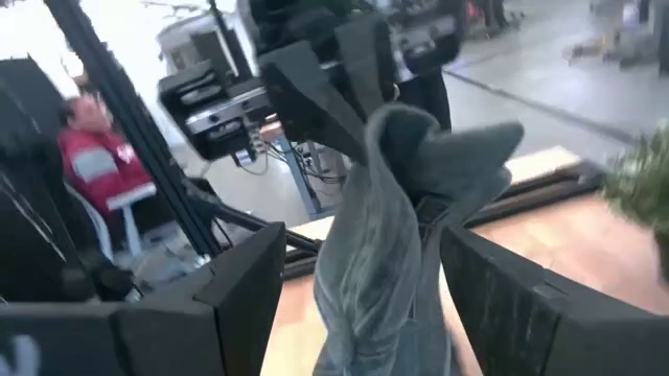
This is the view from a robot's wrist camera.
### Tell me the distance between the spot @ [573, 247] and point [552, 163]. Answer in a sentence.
As the crow flies, the spot @ [573, 247] to point [552, 163] is 26 cm.

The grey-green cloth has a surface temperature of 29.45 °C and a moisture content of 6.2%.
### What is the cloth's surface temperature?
29.45 °C

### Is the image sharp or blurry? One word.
Blurry

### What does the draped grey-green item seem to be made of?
It seems to be made of soft fabric.

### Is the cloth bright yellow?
No, the cloth is a dark grey-green.

